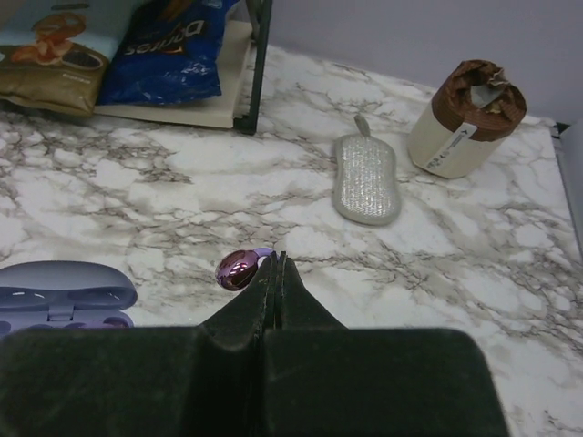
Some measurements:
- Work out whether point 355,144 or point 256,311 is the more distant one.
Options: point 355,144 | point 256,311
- point 355,144
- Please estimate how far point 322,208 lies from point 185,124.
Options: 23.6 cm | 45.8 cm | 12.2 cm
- 23.6 cm
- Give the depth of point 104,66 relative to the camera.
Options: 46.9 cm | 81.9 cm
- 46.9 cm
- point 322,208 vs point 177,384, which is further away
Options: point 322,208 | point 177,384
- point 322,208
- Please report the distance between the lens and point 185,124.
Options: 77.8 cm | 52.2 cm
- 52.2 cm
